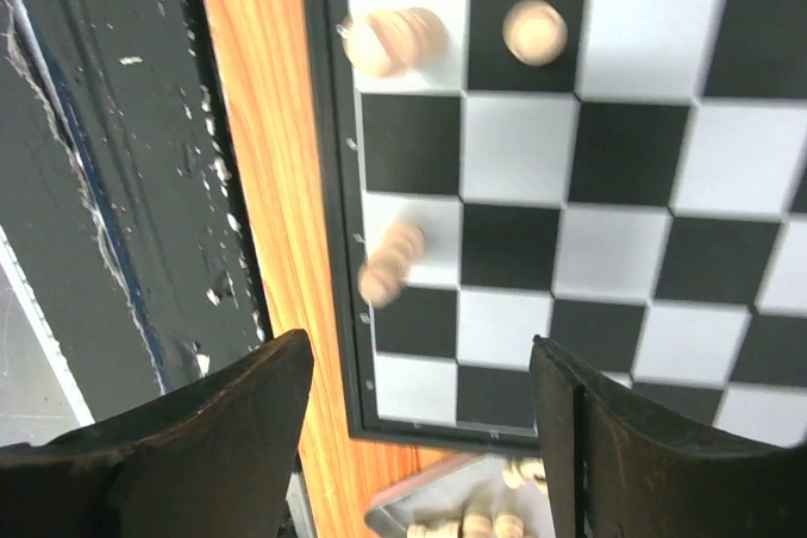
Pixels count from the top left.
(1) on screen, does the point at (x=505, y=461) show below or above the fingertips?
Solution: below
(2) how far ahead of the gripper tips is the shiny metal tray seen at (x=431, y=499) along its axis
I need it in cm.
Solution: 0.8 cm
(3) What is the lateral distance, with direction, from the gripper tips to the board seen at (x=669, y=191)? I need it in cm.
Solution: right: 8.2 cm
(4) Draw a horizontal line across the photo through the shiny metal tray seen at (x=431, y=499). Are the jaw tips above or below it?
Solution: above
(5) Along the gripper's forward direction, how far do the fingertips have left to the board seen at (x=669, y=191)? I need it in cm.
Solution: 4.9 cm
